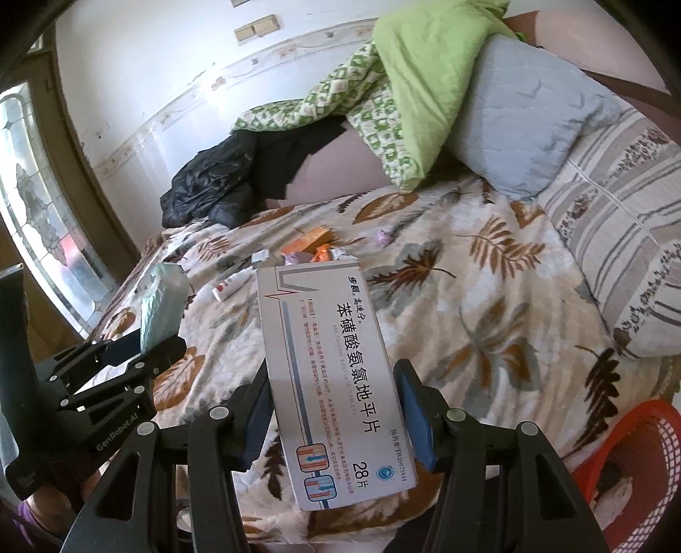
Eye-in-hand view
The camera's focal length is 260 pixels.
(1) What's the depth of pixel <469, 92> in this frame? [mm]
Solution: 381
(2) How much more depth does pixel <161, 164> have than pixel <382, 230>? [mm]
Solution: 467
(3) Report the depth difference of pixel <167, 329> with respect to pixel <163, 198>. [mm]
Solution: -738
